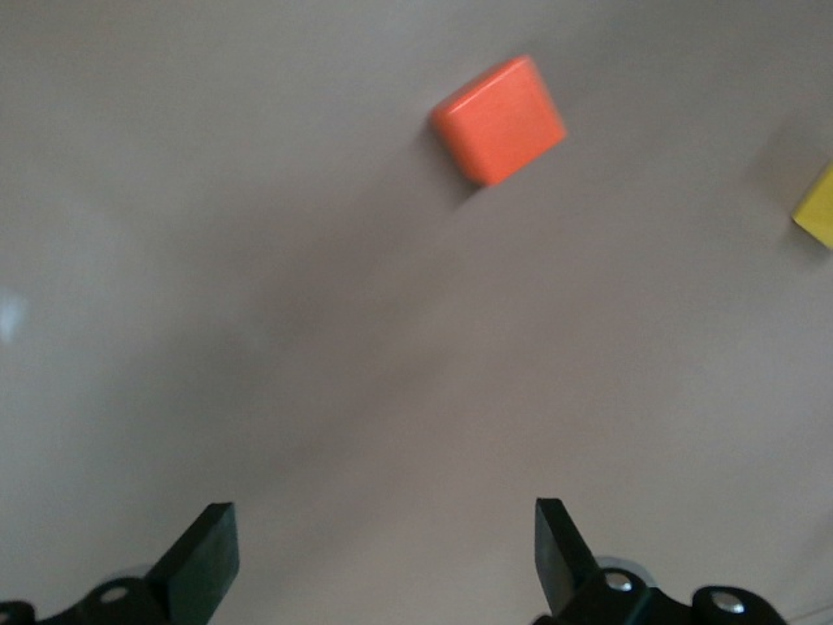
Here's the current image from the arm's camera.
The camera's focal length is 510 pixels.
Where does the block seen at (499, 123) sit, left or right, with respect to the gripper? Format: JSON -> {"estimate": "right"}
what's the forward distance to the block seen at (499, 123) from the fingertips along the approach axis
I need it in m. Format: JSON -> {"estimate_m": 0.123}
